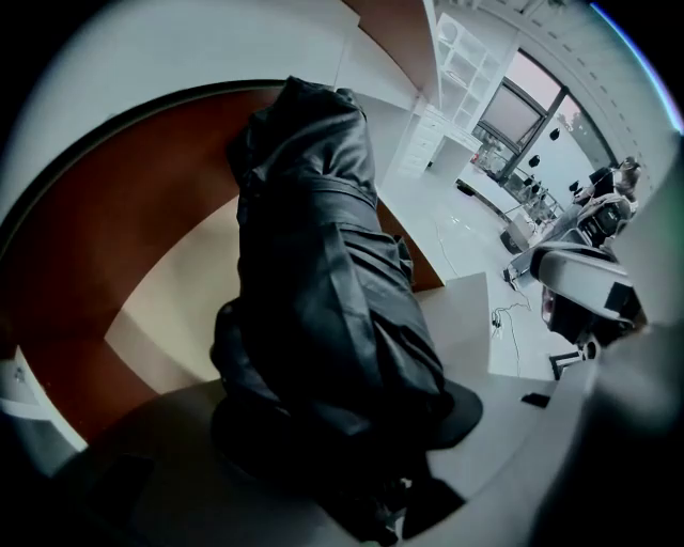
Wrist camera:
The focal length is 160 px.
Prompt: From where this photo was taken, how far away is the spot at (408, 145)? Report lengths in feet. A rough figure will do.
Response: 4

Prompt: Which of the spot at (475, 212) and the spot at (394, 131) is at the front, depth-wise?
Response: spot at (394, 131)

Prompt: So how far away from us is the spot at (486, 222) in this picture? Report lengths in feet. A rough figure will do.
Response: 5

Prompt: Any idea how far the spot at (394, 131) is from the spot at (403, 190)? Report lengths in feet. A rough figure will do.
Response: 3

Prompt: Tell me if the spot at (444, 170) is beyond 4 feet from the camera. Return a boolean.
Response: True

Prompt: Distance from camera: which is greater, the spot at (460, 190) or the spot at (403, 190)?
Response: spot at (460, 190)

